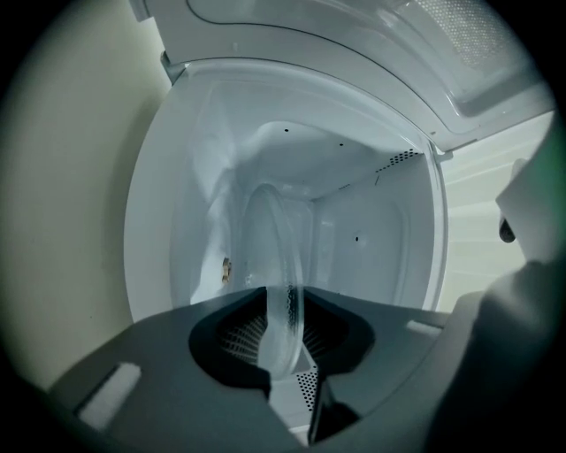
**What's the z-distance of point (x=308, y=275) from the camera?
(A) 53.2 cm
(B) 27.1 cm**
(B) 27.1 cm

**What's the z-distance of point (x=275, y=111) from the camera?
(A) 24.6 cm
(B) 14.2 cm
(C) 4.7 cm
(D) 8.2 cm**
(D) 8.2 cm

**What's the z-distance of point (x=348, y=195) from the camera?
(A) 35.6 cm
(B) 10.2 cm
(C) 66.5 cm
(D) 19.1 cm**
(D) 19.1 cm

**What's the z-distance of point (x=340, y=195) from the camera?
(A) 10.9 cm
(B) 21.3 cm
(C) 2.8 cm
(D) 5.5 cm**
(B) 21.3 cm

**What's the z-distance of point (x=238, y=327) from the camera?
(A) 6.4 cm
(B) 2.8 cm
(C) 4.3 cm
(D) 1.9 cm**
(A) 6.4 cm

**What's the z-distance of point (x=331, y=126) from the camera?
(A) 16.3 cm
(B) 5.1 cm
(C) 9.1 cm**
(C) 9.1 cm

